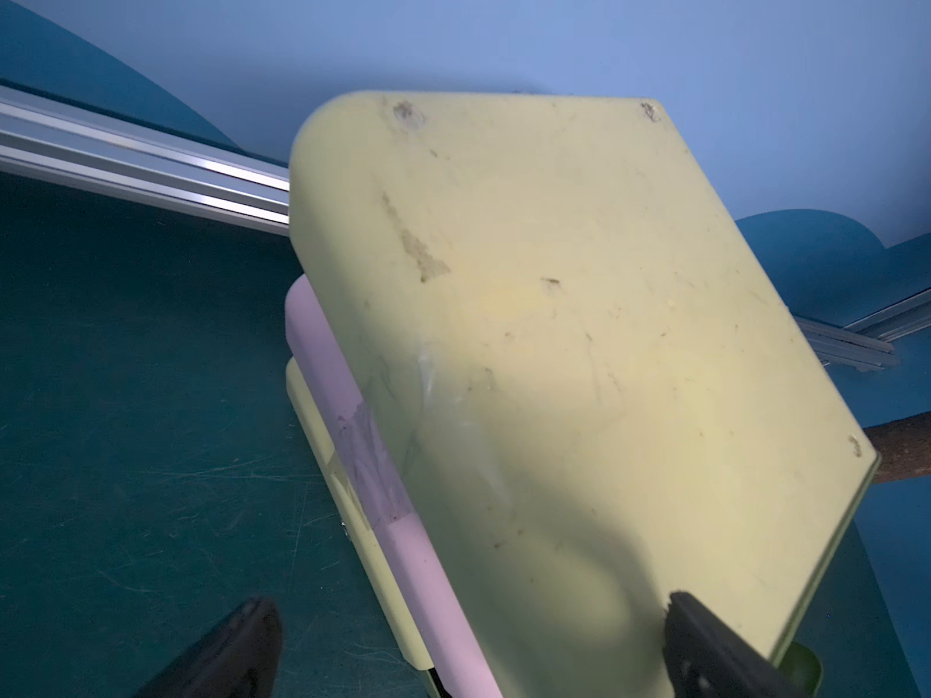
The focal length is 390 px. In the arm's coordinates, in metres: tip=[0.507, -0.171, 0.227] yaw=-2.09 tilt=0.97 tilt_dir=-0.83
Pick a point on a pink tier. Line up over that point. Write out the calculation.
Pink tier: at (344, 410)
Spot straight below the gripper: (472, 587)
Gap right in the image ≈ -0.030 m
Gap up in the image ≈ 0.061 m
Image right, in the arm's axes = (cos(yaw), sin(yaw)) = (cos(-2.09), sin(-2.09)) = (-0.496, -0.868)
Image up, in the arm's axes = (-sin(yaw), cos(yaw)) = (0.868, -0.496)
Move = gap right × image right + gap up × image up = -0.030 × (-0.496, -0.868) + 0.061 × (0.868, -0.496) = (0.068, -0.004) m
New position = tip + move = (0.507, -0.171) + (0.068, -0.004) = (0.575, -0.175) m
Length of the move = √(0.068² + (-0.004)²) = 0.068 m
Lined up before the move (within 0.02 m)? 0.068 ≥ 0.02, so no
